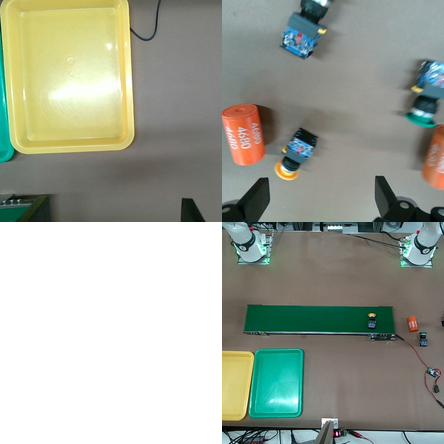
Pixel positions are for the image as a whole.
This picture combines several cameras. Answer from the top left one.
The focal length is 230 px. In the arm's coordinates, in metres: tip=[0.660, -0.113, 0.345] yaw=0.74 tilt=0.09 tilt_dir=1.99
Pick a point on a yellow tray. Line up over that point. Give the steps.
Yellow tray: at (71, 69)
Where the gripper would land: (122, 145)
Error right in the image ≈ -0.110 m
Error up in the image ≈ 0.168 m
Image right, in the arm's axes = (cos(yaw), sin(yaw)) = (cos(0.74), sin(0.74)) = (0.738, 0.674)
Image up, in the arm's axes = (-sin(yaw), cos(yaw)) = (-0.674, 0.738)
Move = error right × image right + error up × image up = -0.110 × (0.738, 0.674) + 0.168 × (-0.674, 0.738) = (-0.194, 0.050) m
Target = tip + move = (0.660, -0.113) + (-0.194, 0.050) = (0.466, -0.063) m
Length of the move = √((-0.194)² + 0.050²) = 0.200 m
Lined up to begin with (within 0.02 m)? 0.200 ≥ 0.02, so no
